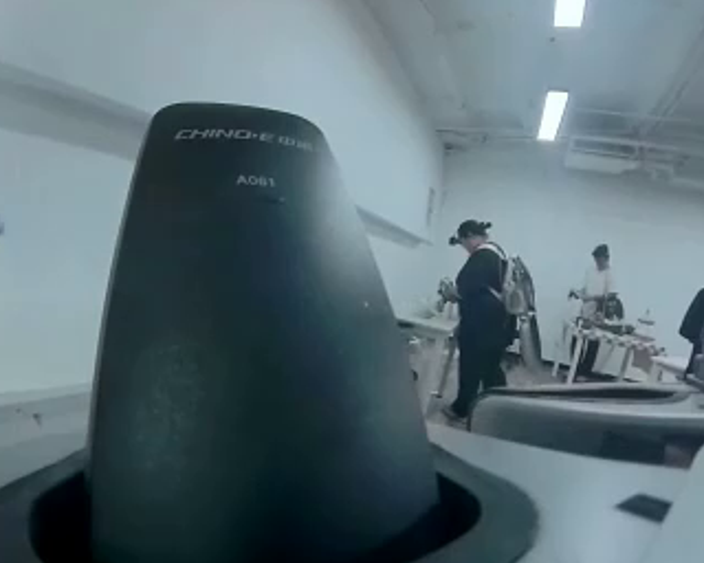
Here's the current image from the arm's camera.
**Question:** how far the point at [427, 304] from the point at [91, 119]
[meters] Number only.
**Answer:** 2.30

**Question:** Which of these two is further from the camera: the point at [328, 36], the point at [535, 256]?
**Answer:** point at [535, 256]

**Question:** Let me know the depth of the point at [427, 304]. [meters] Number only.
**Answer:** 2.49

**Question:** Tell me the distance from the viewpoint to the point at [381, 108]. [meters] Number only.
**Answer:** 2.71

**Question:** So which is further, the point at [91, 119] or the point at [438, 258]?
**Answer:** point at [438, 258]

